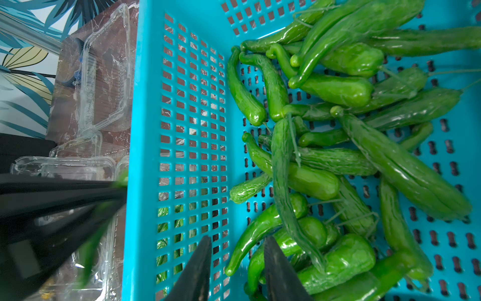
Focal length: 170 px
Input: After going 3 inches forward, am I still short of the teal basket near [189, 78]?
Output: yes
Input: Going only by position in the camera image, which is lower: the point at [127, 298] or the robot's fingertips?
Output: the point at [127, 298]
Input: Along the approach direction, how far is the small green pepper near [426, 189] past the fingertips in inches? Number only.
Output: 0.9
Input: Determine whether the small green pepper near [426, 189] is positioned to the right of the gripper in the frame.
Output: yes
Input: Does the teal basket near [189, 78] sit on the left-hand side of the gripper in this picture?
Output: yes
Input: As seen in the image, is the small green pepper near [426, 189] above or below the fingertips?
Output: above
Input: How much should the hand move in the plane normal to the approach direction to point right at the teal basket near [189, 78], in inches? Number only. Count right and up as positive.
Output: [-1.9, 2.8]
